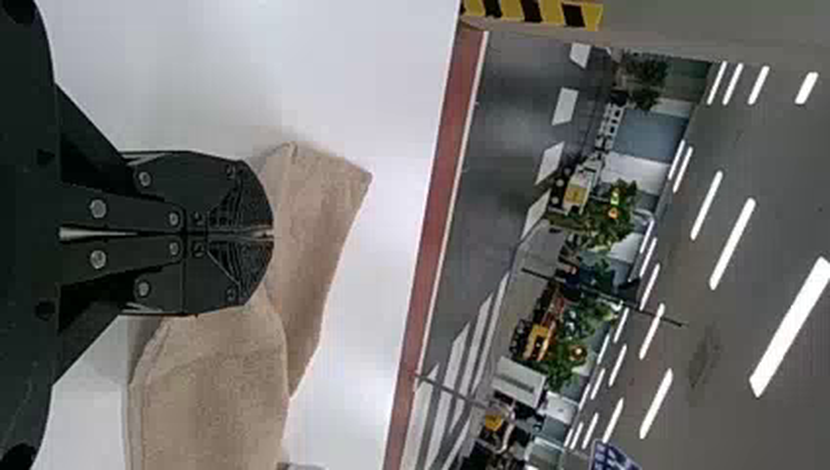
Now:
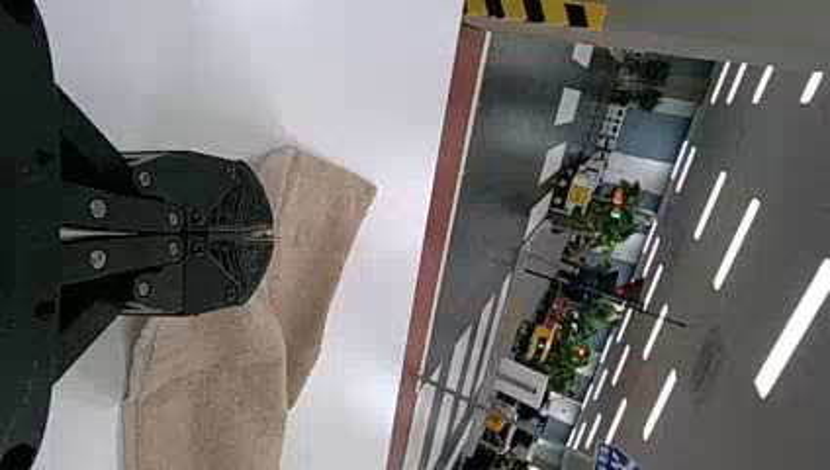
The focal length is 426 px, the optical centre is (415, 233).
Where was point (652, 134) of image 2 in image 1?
[650, 134]
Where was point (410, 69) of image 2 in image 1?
[407, 69]
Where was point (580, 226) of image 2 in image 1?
[577, 225]
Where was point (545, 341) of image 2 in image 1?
[542, 340]
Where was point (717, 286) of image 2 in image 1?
[713, 286]
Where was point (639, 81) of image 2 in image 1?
[636, 81]
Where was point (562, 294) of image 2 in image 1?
[560, 294]
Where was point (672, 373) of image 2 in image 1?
[668, 372]
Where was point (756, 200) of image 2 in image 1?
[752, 200]
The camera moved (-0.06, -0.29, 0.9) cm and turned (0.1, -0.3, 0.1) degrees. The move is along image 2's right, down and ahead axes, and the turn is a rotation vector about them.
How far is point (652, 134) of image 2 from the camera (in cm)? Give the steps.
In image 1: (650, 134)
Lens distortion: small
Without the rotation = (650, 134) rotated by (-0.1, 0.3, -0.1) degrees = (653, 134)
Parallax in x = 653 - 652 = 1 px, too small to triangulate
Depth by eye ≈ 1314.0 cm
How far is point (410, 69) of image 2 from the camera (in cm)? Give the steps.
In image 1: (407, 69)
Lens distortion: small
Without the rotation = (407, 69) rotated by (-0.1, 0.3, -0.1) degrees = (409, 70)
Parallax in x = 409 - 410 = -1 px, too small to triangulate
Depth by eye ≈ 49.3 cm
